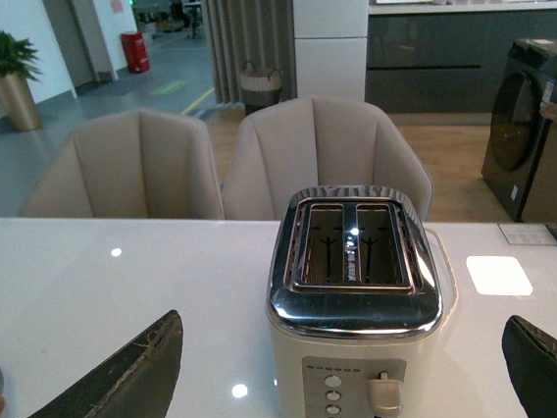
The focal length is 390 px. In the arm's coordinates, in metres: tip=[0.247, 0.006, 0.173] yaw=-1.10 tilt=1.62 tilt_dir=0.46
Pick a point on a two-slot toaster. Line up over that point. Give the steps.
Two-slot toaster: at (354, 339)
Going straight down, the gripper lands: below the image
Gap right in the image ≈ 0.022 m
Gap up in the image ≈ 0.153 m
Image right, in the arm's axes = (cos(yaw), sin(yaw)) = (cos(-1.10), sin(-1.10)) = (0.454, -0.891)
Image up, in the arm's axes = (-sin(yaw), cos(yaw)) = (0.891, 0.454)
Move = gap right * image right + gap up * image up = 0.022 * (0.454, -0.891) + 0.153 * (0.891, 0.454) = (0.146, 0.050) m
New position = tip + move = (0.247, 0.006) + (0.146, 0.050) = (0.393, 0.056) m
Length of the move = sqrt(0.146^2 + 0.050^2) = 0.154 m
Lined up before moving (within 0.02 m)? 0.154 >= 0.02, so no
